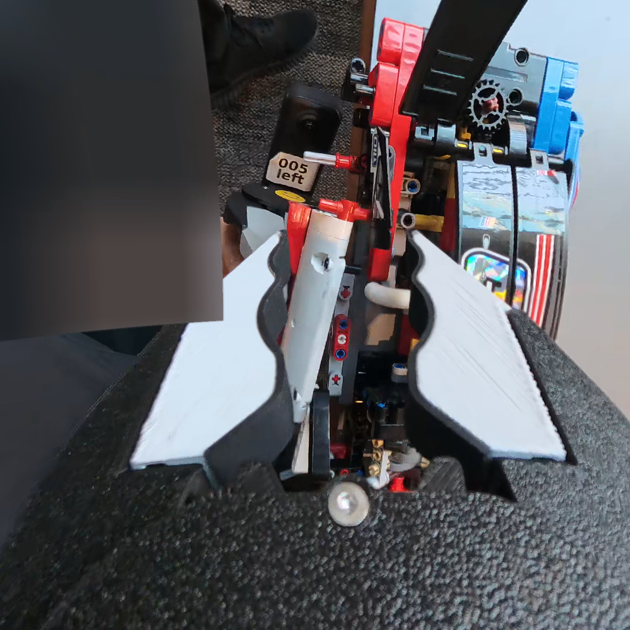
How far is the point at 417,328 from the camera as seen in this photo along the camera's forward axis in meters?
0.107

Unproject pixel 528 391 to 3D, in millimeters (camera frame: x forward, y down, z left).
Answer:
(71, 15, -44)

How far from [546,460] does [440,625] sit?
3.2 centimetres

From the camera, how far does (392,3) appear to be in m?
0.160

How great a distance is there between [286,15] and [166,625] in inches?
34.37

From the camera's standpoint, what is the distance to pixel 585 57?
0.579ft

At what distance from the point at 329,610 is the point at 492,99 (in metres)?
0.165

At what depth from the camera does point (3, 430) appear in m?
0.331

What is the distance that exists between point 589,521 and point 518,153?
136 mm

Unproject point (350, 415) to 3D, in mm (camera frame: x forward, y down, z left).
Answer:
(205, 53, -21)

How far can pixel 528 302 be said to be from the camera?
140mm

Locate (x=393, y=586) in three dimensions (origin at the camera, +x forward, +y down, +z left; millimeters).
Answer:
(47, 32, -10)

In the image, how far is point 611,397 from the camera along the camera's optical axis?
0.247 meters

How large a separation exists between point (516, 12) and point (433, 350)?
9.9 centimetres

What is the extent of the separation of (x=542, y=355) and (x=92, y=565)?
3.41 inches

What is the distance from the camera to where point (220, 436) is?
2.71 inches

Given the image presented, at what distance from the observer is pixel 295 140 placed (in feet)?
0.875

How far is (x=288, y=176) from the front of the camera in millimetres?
291
